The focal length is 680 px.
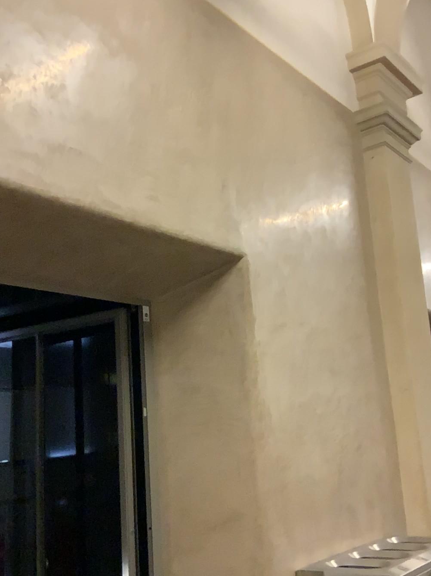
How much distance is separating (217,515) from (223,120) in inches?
86.7

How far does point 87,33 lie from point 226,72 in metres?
1.16

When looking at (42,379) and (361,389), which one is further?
(361,389)

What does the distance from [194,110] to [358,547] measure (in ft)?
9.24

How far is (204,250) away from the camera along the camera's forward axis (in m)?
3.65

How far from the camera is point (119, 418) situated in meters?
3.90

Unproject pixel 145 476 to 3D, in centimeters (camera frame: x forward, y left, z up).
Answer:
(381, 39, -105)

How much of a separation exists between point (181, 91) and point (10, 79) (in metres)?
1.18

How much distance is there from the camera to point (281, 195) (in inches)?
171

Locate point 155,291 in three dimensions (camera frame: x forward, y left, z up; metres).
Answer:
(3.90, 0.34, -0.02)

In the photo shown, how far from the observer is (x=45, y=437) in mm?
4199

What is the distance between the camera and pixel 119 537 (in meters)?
3.76

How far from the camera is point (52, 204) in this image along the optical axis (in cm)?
281

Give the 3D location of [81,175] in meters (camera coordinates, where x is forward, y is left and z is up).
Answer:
(2.94, 0.58, 0.48)

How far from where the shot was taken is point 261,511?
11.7 feet

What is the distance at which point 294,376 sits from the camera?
406 centimetres

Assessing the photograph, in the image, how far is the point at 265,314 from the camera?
3.93 m

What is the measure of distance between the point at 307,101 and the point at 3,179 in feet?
9.54

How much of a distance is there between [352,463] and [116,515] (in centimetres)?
162
